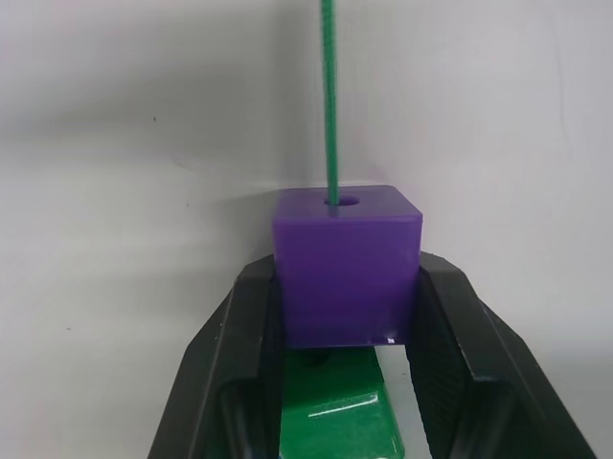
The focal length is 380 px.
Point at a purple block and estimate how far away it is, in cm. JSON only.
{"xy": [348, 258], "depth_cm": 7.5}
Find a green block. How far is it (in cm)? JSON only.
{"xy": [337, 408], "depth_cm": 8.7}
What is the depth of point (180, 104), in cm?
9.4
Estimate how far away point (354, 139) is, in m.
0.095
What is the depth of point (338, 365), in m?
0.091
